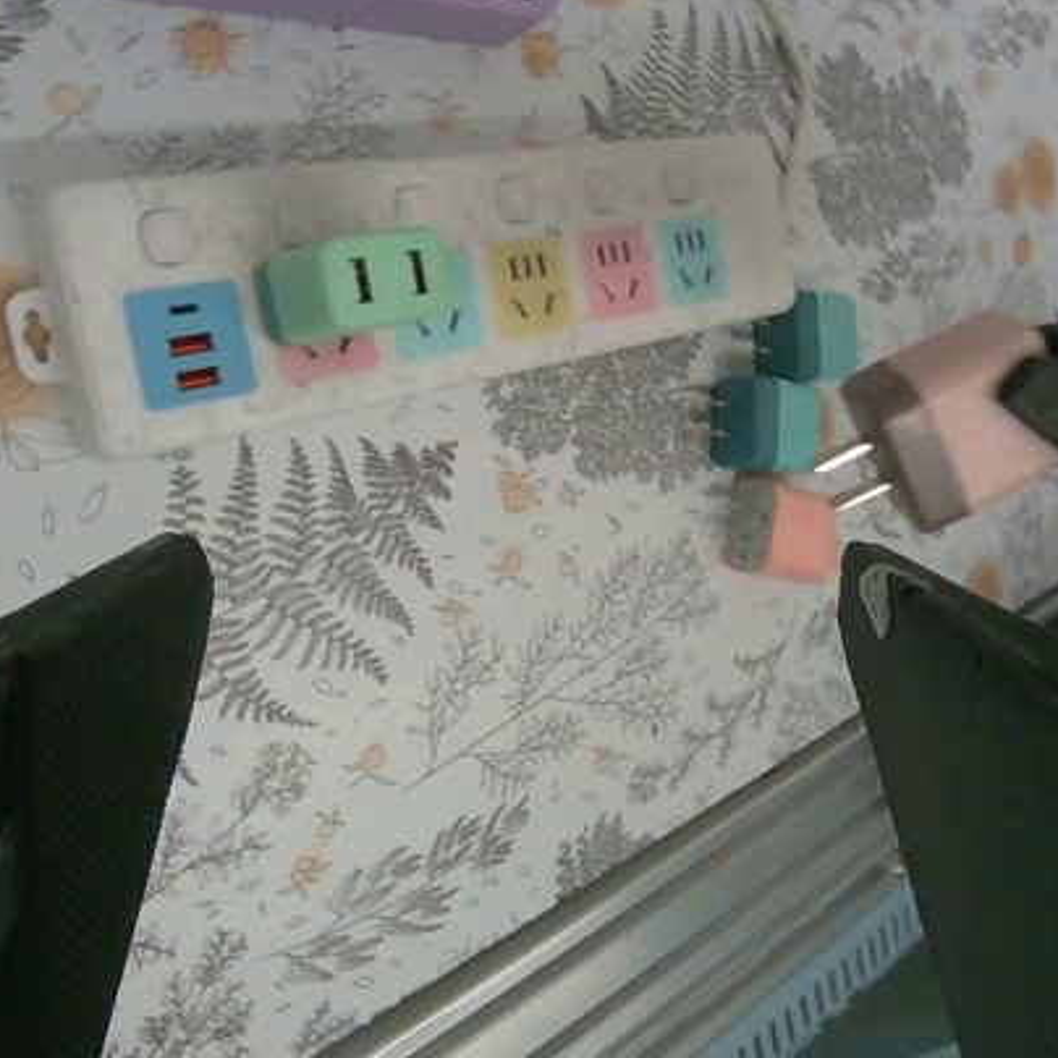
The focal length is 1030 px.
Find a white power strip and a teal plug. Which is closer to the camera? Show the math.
White power strip: pixel (601, 247), depth: about 38.7 cm
Teal plug: pixel (360, 284), depth: about 27.8 cm
Comparison: 27.8 < 38.7
Closer: teal plug
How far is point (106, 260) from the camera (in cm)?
28.3
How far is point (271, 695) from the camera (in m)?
0.339
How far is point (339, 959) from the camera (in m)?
0.351
